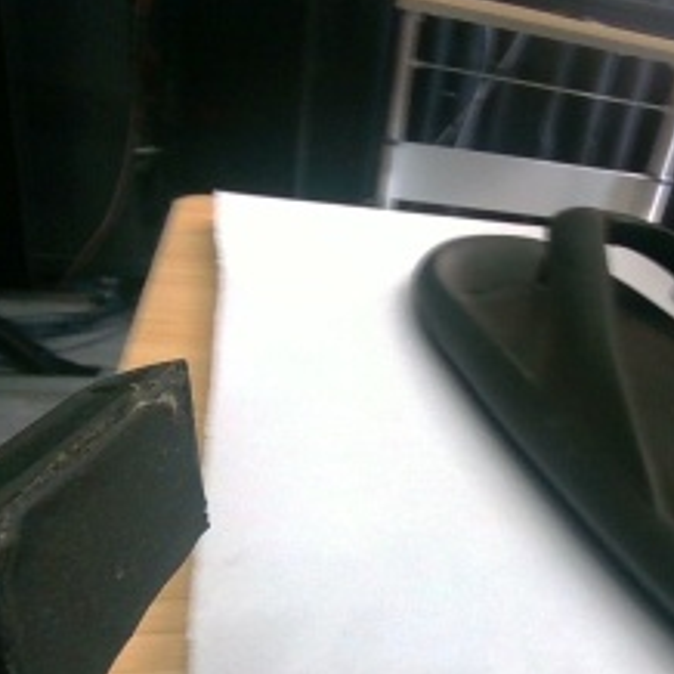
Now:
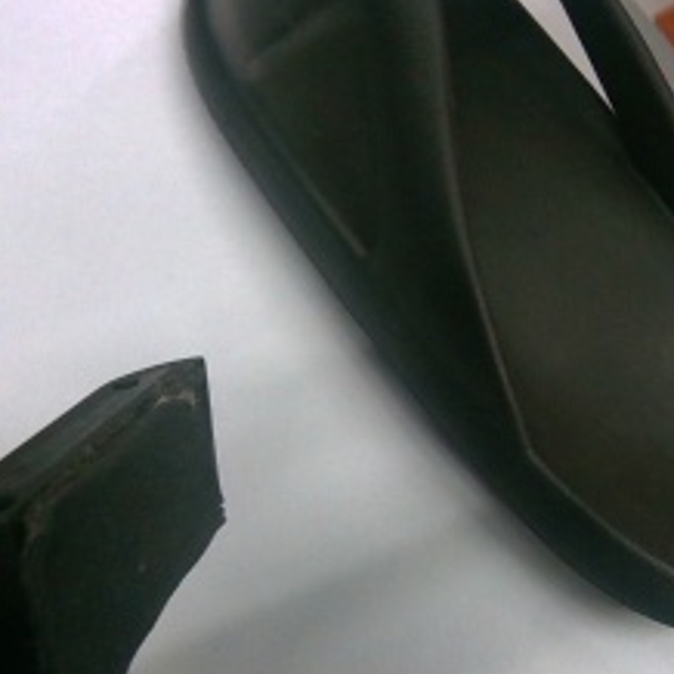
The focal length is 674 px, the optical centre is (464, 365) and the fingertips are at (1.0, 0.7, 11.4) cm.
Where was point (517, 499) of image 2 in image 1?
[648, 557]
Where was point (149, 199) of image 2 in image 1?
[371, 367]
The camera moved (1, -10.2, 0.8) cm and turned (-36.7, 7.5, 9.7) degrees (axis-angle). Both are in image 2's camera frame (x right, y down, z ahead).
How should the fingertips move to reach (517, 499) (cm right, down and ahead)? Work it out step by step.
Match in image 1: (648, 557)
Lens distortion: small
Corrected for the turn = (648, 557) rotated by (36.7, -7.5, -9.7) degrees = (551, 84)
Disparity in y = 84 - 499 = -415 px
Pixels from centre = 84 - 365 = -281 px
Depth = (focal length * move down - pixels from centre * move ahead) / disparity = (674 * (-10.2) - (-281) * 0.8) / (-415) = (-6874.8 - (-224.8)) / (-415) = -6650 / (-415) = 16.0 cm
Right of the camera = (x - centre x) * depth / focal length = (517 - 464) * 16.0 / 674 = 1.3 cm
Down from the camera = (y - centre y) * depth / focal length = (499 - 365) * 16.0 / 674 = 3.2 cm
Offset = (right, down, depth) - fingertips = (1.3, 3.2, 16.0) - (1.0, 0.7, 11.4) = (0.3, 2.5, 4.6) cm
Is that point where the fingertips would close? no
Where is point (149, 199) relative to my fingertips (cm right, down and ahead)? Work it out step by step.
Match in image 1: (371, 367)
Lens distortion: small
Corrected for the turn = (371, 367) rotated by (36.7, -7.5, -9.7) degrees = (200, -109)
Disparity in y = -109 - 199 = -308 px
Pixels from centre = -109 - 365 = -474 px
Depth = (focal length * move down - pixels from centre * move ahead) / disparity = (674 * (-10.2) - (-474) * 0.8) / (-308) = (-6874.8 - (-379.2)) / (-308) = -6495.6 / (-308) = 21.1 cm
Right of the camera = (x - centre x) * depth / focal length = (149 - 464) * 21.1 / 674 = -9.9 cm
Down from the camera = (y - centre y) * depth / focal length = (199 - 365) * 21.1 / 674 = -5.2 cm
Offset = (right, down, depth) - fingertips = (-9.9, -5.2, 21.1) - (1.0, 0.7, 11.4) = (-10.9, -5.9, 9.7) cm
Is that point where the fingertips would close? no
